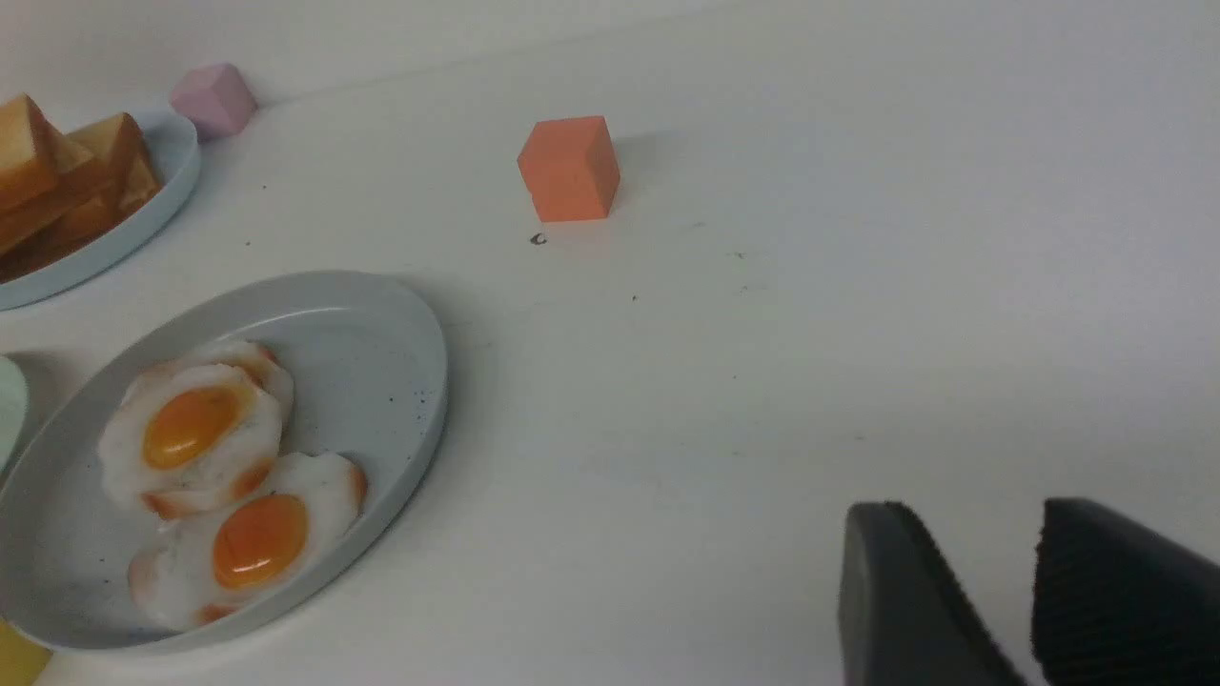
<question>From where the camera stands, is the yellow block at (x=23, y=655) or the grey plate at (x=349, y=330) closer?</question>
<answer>yellow block</answer>
